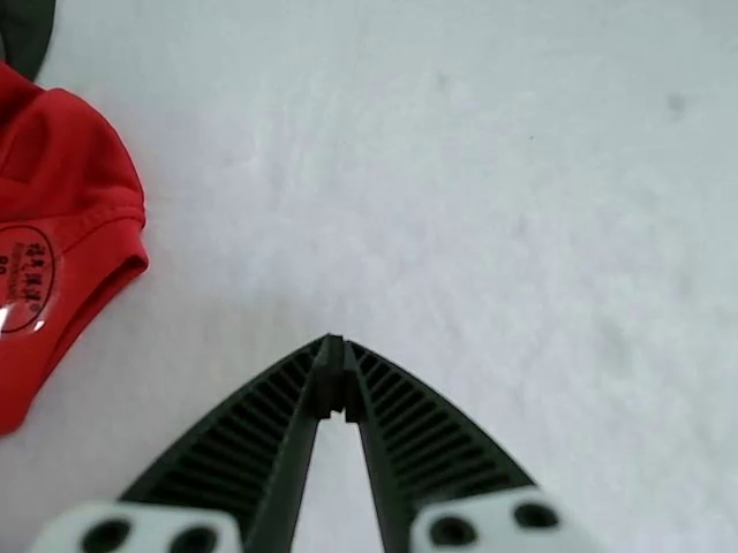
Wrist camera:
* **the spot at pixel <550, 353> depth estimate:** 0.157 m
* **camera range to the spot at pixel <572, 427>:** 0.151 m
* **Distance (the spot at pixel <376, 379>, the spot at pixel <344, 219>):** 0.071 m
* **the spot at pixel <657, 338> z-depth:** 0.156 m
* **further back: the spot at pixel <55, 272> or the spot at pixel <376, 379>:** the spot at pixel <55, 272>
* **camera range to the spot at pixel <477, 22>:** 0.190 m
